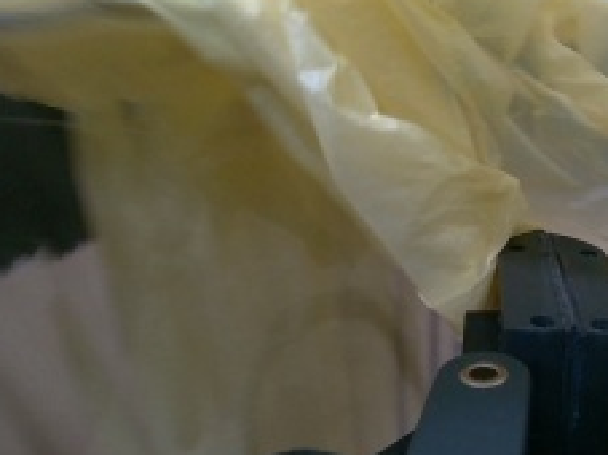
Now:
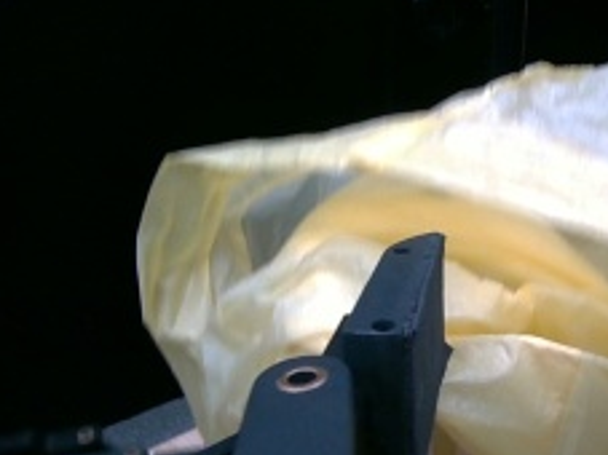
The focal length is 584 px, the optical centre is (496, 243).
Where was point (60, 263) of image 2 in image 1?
out of view
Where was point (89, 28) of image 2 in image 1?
out of view
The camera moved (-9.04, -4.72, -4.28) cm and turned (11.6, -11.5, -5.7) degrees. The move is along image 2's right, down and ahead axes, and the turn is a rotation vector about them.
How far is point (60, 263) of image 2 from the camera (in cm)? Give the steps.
In image 1: out of view, so can't triangulate
Depth ≈ 92.2 cm
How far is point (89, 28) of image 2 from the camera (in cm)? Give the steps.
In image 1: out of view, so can't triangulate
Depth ≈ 87.2 cm
